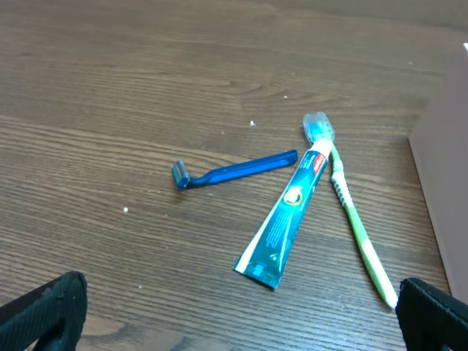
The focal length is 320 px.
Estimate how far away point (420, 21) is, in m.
0.521
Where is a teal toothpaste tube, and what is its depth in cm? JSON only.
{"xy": [286, 214], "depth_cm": 24.3}
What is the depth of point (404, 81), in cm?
40.4
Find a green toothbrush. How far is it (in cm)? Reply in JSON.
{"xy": [351, 211], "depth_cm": 26.1}
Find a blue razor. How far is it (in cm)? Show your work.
Location: (234, 168)
Edge pixels: (173, 176), (290, 165)
Size in pixels = √((290 − 173)² + (176 − 165)²) = 118 px
True size ≈ 10.7 cm
Distance = focal length × true size ÷ size in pixels = 320 × 10.7 ÷ 118 = 29.0 cm
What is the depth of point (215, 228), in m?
0.249
